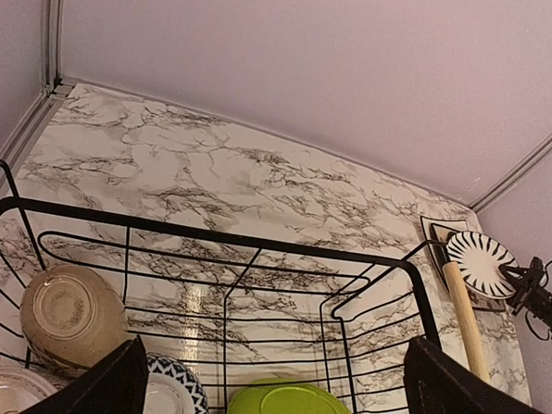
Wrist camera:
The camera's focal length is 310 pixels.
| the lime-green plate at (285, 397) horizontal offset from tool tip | 0.5 in right. |
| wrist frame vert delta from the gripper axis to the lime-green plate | 8.9 in down. |
